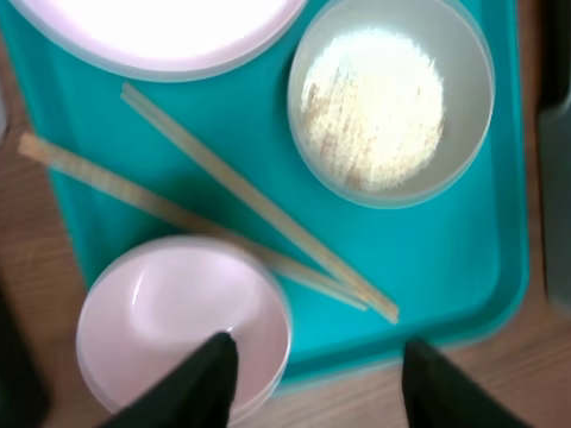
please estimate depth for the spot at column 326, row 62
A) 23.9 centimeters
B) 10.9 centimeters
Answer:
A)
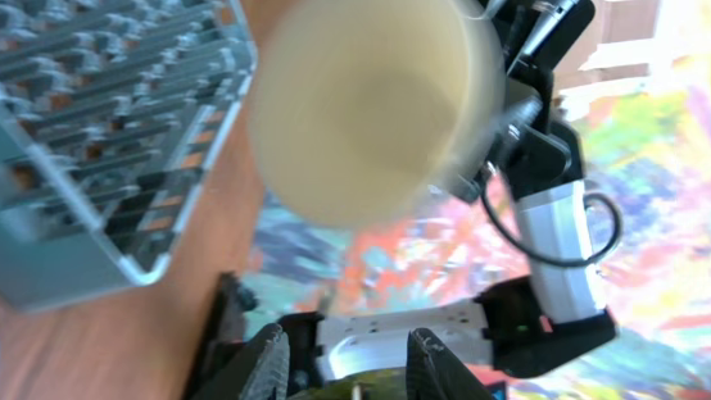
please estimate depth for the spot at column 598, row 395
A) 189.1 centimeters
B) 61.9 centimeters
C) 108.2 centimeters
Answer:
C)
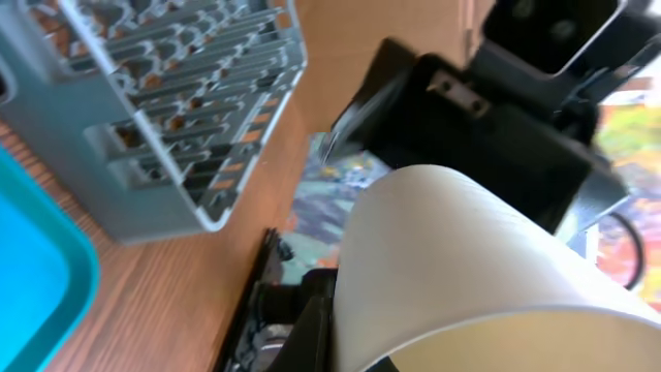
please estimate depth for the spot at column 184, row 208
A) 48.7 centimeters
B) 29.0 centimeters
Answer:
B)
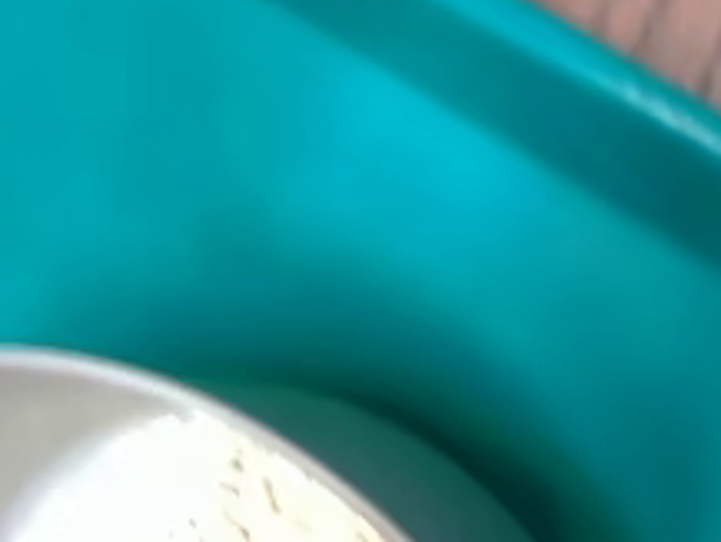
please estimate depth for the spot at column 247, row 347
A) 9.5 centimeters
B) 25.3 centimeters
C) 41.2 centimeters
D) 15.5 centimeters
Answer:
D)
